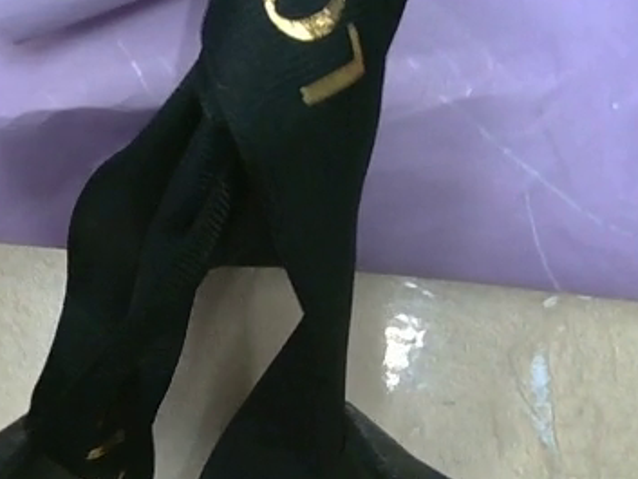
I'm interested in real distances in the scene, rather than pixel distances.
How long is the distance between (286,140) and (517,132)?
43mm

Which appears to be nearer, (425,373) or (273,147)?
(273,147)

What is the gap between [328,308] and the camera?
0.355 feet

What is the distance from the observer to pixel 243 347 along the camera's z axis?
0.529ft

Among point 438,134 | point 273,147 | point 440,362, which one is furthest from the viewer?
point 440,362

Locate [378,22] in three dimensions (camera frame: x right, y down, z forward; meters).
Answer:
(0.007, -0.026, 0.089)

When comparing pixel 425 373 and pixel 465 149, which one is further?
pixel 425 373

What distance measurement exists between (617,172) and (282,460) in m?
0.089

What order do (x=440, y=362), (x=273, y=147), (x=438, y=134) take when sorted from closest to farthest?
(x=273, y=147) < (x=438, y=134) < (x=440, y=362)

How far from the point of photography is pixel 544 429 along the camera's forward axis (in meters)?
0.169

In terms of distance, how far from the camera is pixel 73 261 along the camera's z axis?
0.347 ft

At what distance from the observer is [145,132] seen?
96 mm

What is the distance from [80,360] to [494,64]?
79 millimetres

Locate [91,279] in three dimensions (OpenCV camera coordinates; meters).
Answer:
(-0.035, 0.006, 0.106)

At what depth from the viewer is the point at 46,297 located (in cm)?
15.7

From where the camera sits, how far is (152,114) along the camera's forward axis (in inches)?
3.86

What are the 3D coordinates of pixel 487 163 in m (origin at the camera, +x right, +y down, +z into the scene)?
(0.026, -0.012, 0.114)

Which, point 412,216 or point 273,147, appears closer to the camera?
point 273,147

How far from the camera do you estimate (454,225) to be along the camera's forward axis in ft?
0.384

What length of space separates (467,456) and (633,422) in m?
0.039

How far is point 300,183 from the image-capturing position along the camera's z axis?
0.092 metres
